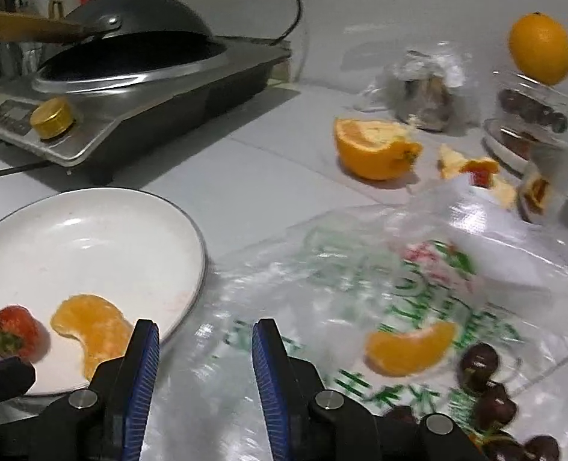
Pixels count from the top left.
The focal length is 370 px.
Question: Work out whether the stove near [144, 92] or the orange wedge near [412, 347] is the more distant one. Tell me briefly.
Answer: My answer is the stove.

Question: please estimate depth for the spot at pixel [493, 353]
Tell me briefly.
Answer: 18.9 centimeters or so.

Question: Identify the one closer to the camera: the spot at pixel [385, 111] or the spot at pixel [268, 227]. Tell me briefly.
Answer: Going with the spot at pixel [268, 227].

